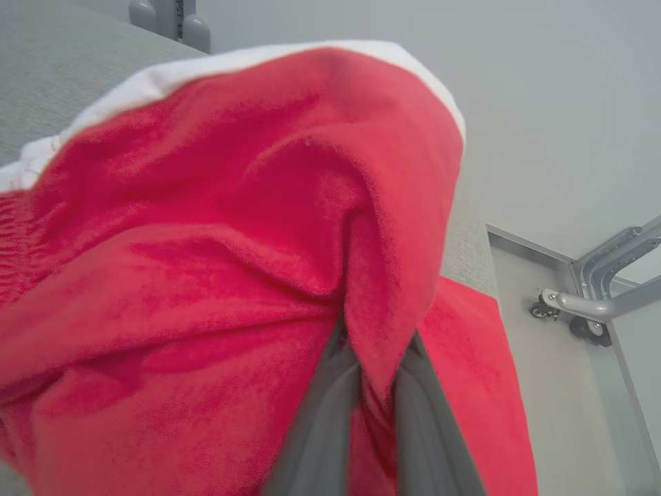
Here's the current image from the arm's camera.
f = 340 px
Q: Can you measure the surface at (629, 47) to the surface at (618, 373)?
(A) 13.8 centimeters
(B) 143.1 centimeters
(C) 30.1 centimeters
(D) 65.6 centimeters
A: D
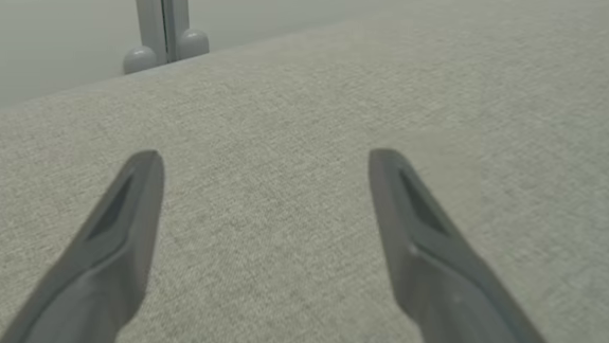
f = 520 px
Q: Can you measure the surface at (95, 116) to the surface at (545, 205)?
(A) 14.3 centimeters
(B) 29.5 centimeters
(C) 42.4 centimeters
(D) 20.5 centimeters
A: D
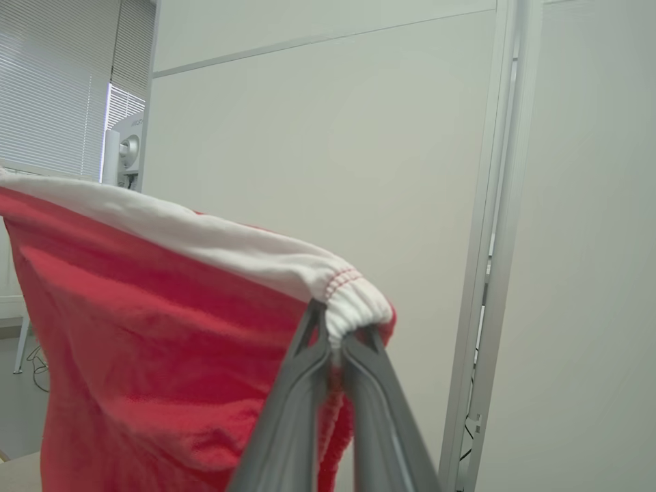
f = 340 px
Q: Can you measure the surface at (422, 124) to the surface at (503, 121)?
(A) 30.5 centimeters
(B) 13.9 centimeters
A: B
